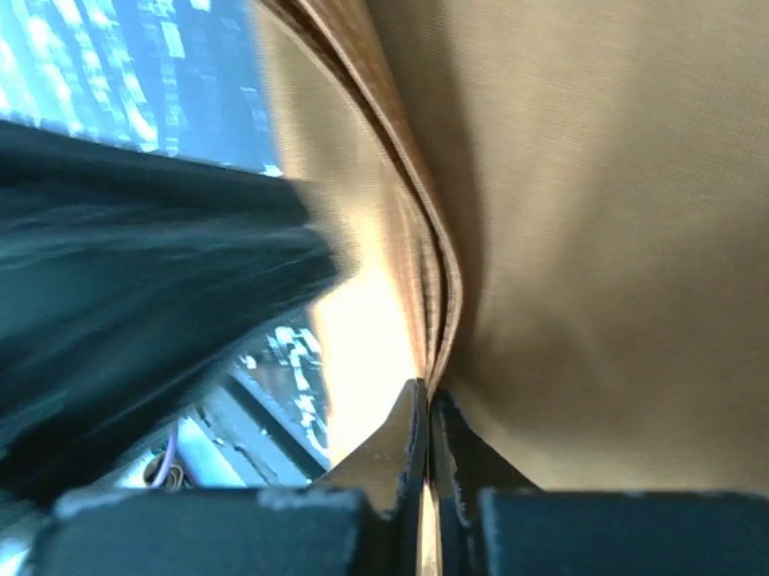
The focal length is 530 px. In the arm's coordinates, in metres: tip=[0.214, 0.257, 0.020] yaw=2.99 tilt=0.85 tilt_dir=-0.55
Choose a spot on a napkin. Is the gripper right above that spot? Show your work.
Napkin: pixel (645, 242)
Going straight down, the gripper lands at: (438, 390)
Offset right in the image ~ 0.050 m
Offset up in the image ~ 0.061 m
Image right, in the arm's axes = (cos(yaw), sin(yaw)) = (cos(2.99), sin(2.99)) = (-0.989, 0.151)
Image up, in the arm's axes = (-sin(yaw), cos(yaw)) = (-0.151, -0.989)
Move = offset right * image right + offset up * image up = 0.050 * (-0.989, 0.151) + 0.061 * (-0.151, -0.989) = (-0.059, -0.053) m
Goal = tip + move = (0.214, 0.257) + (-0.059, -0.053) = (0.155, 0.204) m
Length of the move = sqrt((-0.059)**2 + (-0.053)**2) = 0.079 m
Lined up (within 0.02 m)? 0.079 >= 0.02, so no
